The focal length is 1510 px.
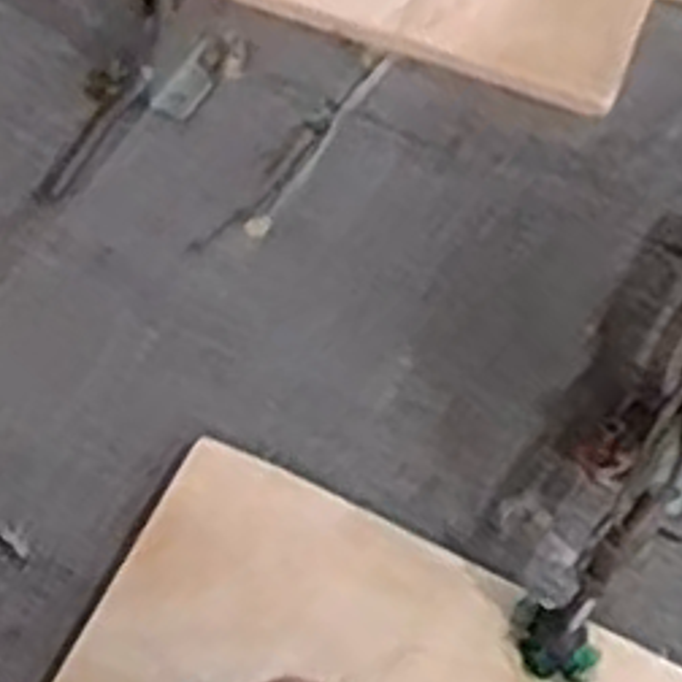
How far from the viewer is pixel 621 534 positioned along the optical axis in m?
0.619

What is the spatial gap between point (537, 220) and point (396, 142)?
96 millimetres

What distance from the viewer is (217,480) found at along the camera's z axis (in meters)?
0.717

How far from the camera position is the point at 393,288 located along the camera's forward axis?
828mm

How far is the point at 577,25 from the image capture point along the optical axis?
968 mm

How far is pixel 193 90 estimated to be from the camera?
0.908 meters

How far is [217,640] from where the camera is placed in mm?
663

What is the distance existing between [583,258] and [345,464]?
205 mm

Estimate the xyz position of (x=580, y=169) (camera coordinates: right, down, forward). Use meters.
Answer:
(0.140, -0.101, 0.907)

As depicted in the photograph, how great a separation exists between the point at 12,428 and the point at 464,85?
1.200ft

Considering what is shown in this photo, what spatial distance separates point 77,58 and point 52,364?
0.762ft

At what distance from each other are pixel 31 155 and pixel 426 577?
13.53 inches

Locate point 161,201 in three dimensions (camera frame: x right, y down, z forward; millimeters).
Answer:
(-101, -78, 848)

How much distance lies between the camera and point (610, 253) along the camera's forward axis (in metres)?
0.869

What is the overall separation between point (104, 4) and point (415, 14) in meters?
0.193

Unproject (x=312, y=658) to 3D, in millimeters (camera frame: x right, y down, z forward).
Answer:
(-13, 142, 665)

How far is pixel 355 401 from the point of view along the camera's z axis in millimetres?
777

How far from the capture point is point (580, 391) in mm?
802
